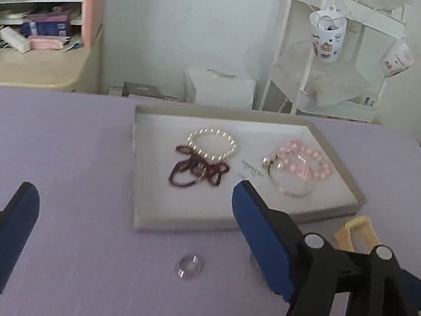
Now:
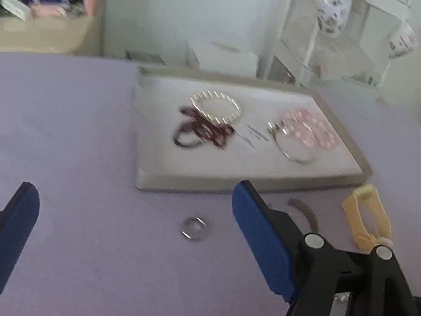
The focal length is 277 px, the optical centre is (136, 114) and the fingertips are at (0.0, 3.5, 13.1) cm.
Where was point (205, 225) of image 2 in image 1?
[199, 264]
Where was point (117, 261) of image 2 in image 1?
[114, 299]
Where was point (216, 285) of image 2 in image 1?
out of view
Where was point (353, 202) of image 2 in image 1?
[346, 233]
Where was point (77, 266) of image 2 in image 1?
[75, 304]
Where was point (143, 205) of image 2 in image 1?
[139, 247]
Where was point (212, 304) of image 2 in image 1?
out of view
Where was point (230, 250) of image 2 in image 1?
[223, 287]
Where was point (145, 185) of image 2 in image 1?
[141, 226]
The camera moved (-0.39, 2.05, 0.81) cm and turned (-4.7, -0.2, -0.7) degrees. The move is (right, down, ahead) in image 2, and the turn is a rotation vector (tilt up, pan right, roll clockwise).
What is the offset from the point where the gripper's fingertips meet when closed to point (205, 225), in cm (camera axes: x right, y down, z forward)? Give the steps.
In image 1: (199, 264)
Lens distortion: too large to triangulate
Depth by eye ≈ 22.0 cm
Right of the camera ≈ 5.9 cm
Down from the camera ≈ 9.6 cm
Offset = (right, down, depth) - fingertips = (5.9, 9.6, 22.0) - (0.0, 3.5, 13.1) = (5.9, 6.1, 8.9) cm
If I closed now, would that point be between the fingertips? no
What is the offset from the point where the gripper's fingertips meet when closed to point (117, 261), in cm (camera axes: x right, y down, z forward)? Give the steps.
In image 1: (114, 299)
Lens distortion: too large to triangulate
Depth by eye ≈ 18.9 cm
Right of the camera ≈ -1.5 cm
Down from the camera ≈ 11.2 cm
Offset = (right, down, depth) - fingertips = (-1.5, 11.2, 18.9) - (0.0, 3.5, 13.1) = (-1.5, 7.7, 5.8) cm
If I closed now, would that point be between the fingertips? no
